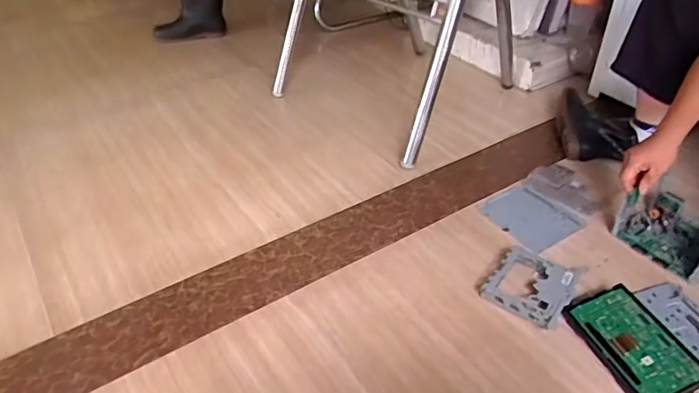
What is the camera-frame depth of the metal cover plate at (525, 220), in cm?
120.5
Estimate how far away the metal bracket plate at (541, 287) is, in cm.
103.8
